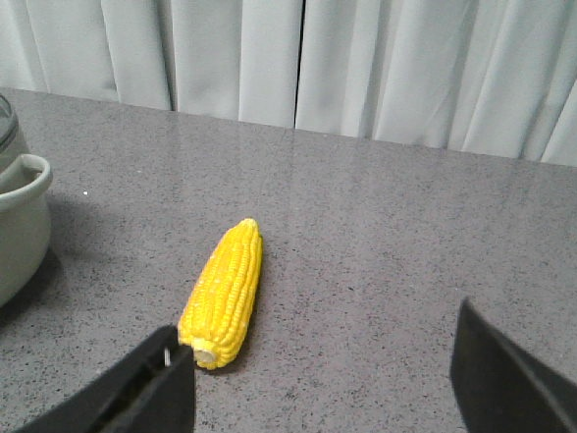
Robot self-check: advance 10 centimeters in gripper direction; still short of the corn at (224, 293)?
Yes
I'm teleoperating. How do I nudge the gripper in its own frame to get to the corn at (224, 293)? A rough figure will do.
7 centimeters left; 11 centimeters down; 24 centimeters forward.
